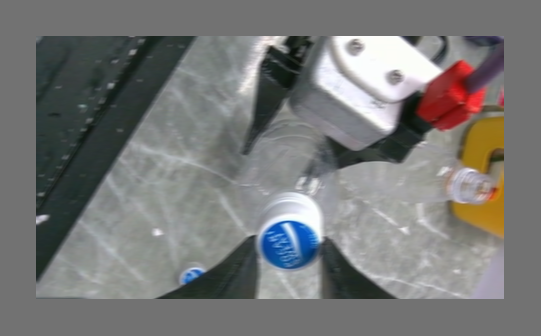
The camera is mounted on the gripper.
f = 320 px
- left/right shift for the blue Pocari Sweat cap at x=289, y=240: Right by 0.1 cm.
